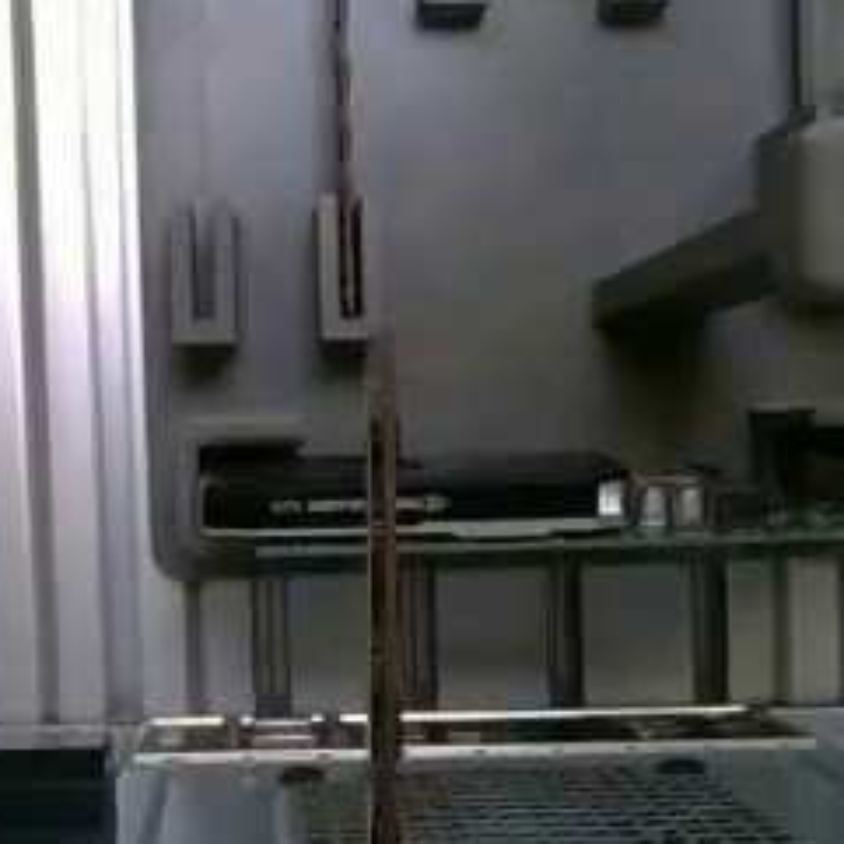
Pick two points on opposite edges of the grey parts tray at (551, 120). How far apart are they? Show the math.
Physical span ~ 16.6 cm
Edge pixels: (140, 156), (780, 119)
Span in pixels = sqrt((780 - 140)**2 + (156 - 119)**2) = 641 px
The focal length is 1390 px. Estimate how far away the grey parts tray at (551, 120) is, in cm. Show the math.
Distance = focal length * physical span / span in pixels = 1390 * 16.6 / 641 = 36.0 cm
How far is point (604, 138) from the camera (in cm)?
35.6
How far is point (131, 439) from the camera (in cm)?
36.1
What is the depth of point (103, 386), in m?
0.360
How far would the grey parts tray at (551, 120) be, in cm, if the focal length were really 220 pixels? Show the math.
Distance = focal length * physical span / span in pixels = 220 * 16.6 / 641 = 5.7 cm
